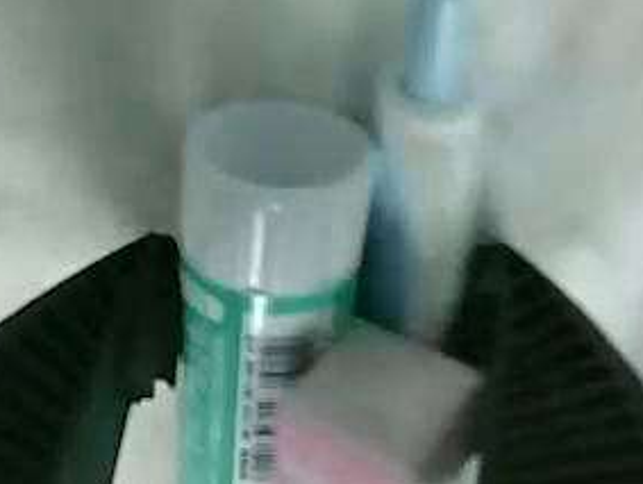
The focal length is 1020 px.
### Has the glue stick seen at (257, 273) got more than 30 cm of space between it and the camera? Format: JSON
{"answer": false}

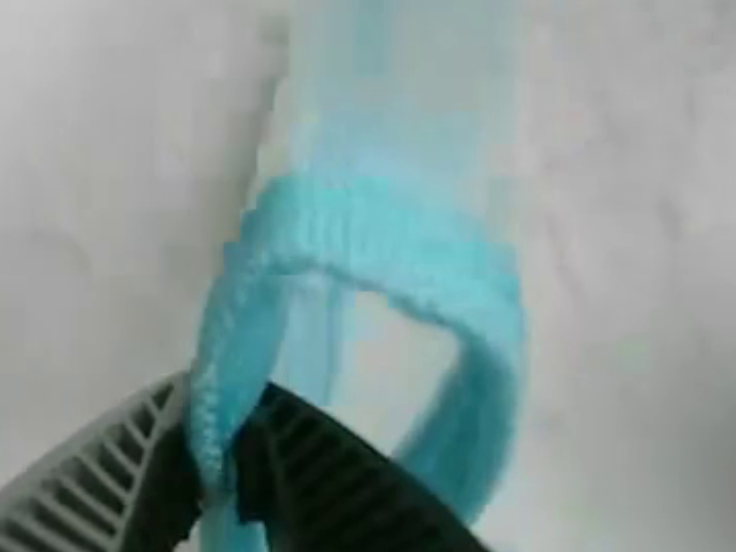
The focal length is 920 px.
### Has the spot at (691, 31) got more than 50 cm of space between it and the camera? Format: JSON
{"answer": false}

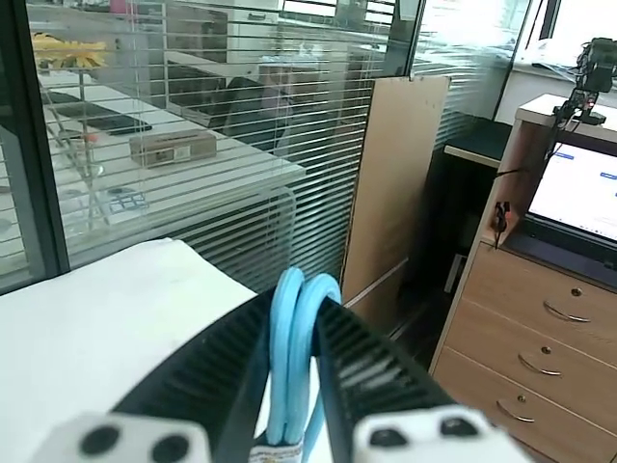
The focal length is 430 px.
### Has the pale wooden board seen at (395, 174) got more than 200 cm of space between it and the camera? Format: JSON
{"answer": false}

